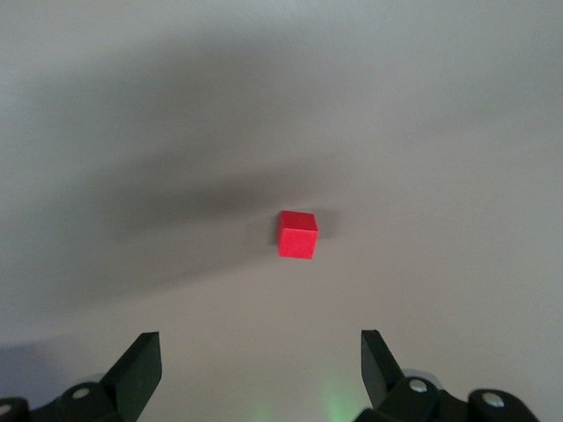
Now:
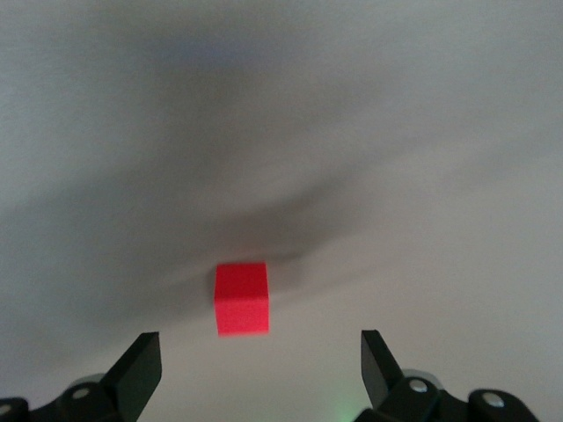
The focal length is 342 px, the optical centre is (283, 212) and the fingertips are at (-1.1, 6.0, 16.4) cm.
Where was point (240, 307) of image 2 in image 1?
[297, 234]
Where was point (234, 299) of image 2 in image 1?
[294, 228]
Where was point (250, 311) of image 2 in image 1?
[303, 239]
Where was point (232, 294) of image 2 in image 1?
[293, 226]
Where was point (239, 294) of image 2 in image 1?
[298, 226]
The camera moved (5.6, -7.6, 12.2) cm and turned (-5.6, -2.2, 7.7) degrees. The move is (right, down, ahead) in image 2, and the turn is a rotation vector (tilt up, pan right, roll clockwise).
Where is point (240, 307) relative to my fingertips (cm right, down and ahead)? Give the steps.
Same point in image 1: (297, 234)
Lens distortion: small
Without the rotation = (297, 234) rotated by (5.6, 2.2, -7.7) degrees = (311, 198)
Disparity in y = 198 - 307 = -109 px
Pixels from centre = 198 - 212 = -14 px
Depth = (focal length · move down - pixels from centre · move ahead) / disparity = (342 · (-7.6) - (-14) · 12.2) / (-109) = (-2599.2 - (-170.8)) / (-109) = -2428.4 / (-109) = 22.3 cm
Right of the camera = (x - centre x) · depth / focal length = (240 - 283) · 22.3 / 342 = -2.8 cm
Down from the camera = (y - centre y) · depth / focal length = (307 - 212) · 22.3 / 342 = 6.2 cm
From the fingertips = (right, down, depth) - fingertips = (-2.8, 6.2, 22.3) - (-1.1, 6.0, 16.4) = (-1.7, 0.2, 5.9) cm
Between the fingers? no
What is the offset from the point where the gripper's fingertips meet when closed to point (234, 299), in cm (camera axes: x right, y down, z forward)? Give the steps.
Same point in image 1: (294, 228)
Lens distortion: small
Without the rotation = (294, 228) rotated by (5.6, 2.2, -7.7) degrees = (307, 192)
Disparity in y = 192 - 299 = -107 px
Pixels from centre = 192 - 212 = -20 px
Depth = (focal length · move down - pixels from centre · move ahead) / disparity = (342 · (-7.6) - (-20) · 12.2) / (-107) = (-2599.2 - (-244)) / (-107) = -2355.2 / (-107) = 22.0 cm
Right of the camera = (x - centre x) · depth / focal length = (234 - 283) · 22.0 / 342 = -3.2 cm
Down from the camera = (y - centre y) · depth / focal length = (299 - 212) · 22.0 / 342 = 5.6 cm
From the fingertips = (right, down, depth) - fingertips = (-3.2, 5.6, 22.0) - (-1.1, 6.0, 16.4) = (-2.1, -0.4, 5.6) cm
Between the fingers? no
